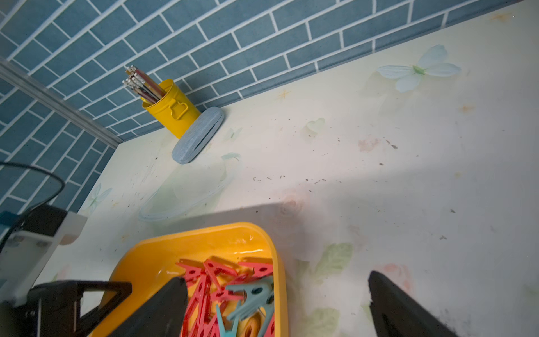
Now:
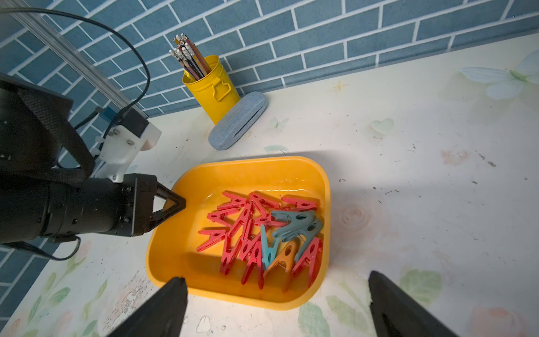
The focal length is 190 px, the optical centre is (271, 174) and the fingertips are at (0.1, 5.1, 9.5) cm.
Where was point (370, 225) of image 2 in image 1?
[302, 212]
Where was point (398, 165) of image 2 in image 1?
[326, 157]
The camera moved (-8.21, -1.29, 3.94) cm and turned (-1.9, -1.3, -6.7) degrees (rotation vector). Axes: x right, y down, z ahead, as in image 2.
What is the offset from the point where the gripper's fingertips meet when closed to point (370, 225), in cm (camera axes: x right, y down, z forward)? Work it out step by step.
Match in image 1: (302, 212)
Lens distortion: small
With the camera's turn undone = (302, 212) rotated by (1.9, 1.3, 6.7) degrees = (302, 209)
Shift in x = 302 - 370 = -68 px
Pixels from centre = 302 - 271 = 31 px
Depth = (focal length × move right - pixels from centre × move ahead) / shift = (190 × (-8.21) - 31 × 3.94) / (-68) = (-1559.9 - 122.14) / (-68) = -1682.04 / (-68) = 24.7 cm
Right of the camera ≈ 12.9 cm
Down from the camera ≈ 6.2 cm
From the fingertips = (right, down, depth) - fingertips = (12.9, 6.2, 24.7) - (0.1, 5.1, 9.5) = (12.8, 1.1, 15.2) cm
Is that point where the fingertips would close? no
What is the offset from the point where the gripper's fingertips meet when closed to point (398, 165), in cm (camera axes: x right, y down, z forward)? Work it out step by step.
Match in image 1: (326, 157)
Lens distortion: small
With the camera's turn undone = (326, 157) rotated by (1.9, 1.3, 6.7) degrees = (333, 157)
Shift in x = 333 - 398 = -65 px
Pixels from centre = 333 - 271 = 62 px
Depth = (focal length × move right - pixels from centre × move ahead) / shift = (190 × (-8.21) - 62 × 3.94) / (-65) = (-1559.9 - 244.28) / (-65) = -1804.18 / (-65) = 27.8 cm
Right of the camera = (x - centre x) × depth / focal length = (398 - 271) × 27.8 / 190 = 18.6 cm
Down from the camera = (y - centre y) × depth / focal length = (165 - 174) × 27.8 / 190 = -1.3 cm
From the fingertips = (right, down, depth) - fingertips = (18.6, -1.3, 27.8) - (0.1, 5.1, 9.5) = (18.5, -6.4, 18.3) cm
Is that point where the fingertips would close? no
